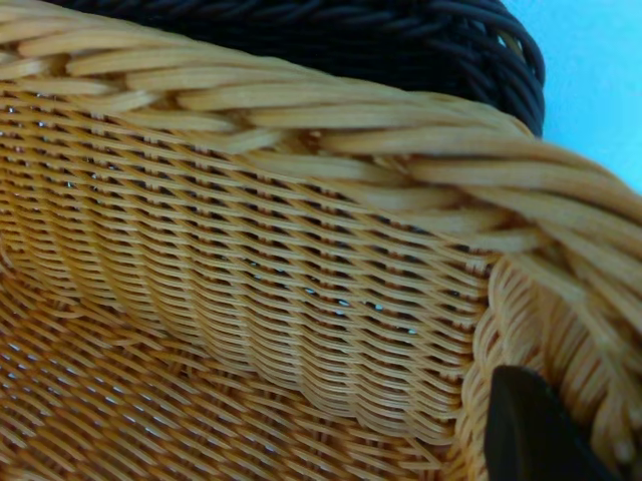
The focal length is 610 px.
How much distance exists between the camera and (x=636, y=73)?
24.1 cm
